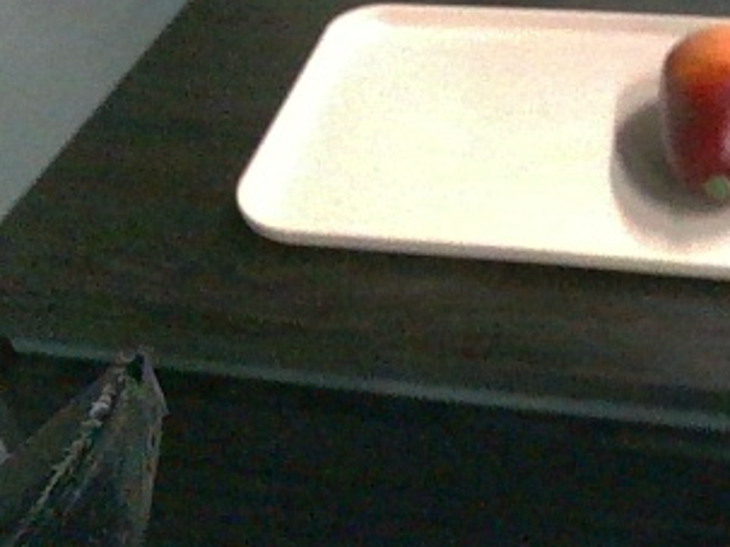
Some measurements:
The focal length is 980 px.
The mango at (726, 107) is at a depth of 40.8 centimetres.
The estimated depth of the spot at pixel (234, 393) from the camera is 43.0 centimetres.
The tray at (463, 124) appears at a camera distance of 51.1 centimetres.
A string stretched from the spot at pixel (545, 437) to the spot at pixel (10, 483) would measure 33.3 centimetres.
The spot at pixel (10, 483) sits 8.5 centimetres from the camera.
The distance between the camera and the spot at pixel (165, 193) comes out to 49.3 centimetres.
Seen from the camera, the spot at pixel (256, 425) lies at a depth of 43.6 centimetres.
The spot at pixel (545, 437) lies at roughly 39.7 centimetres from the camera.
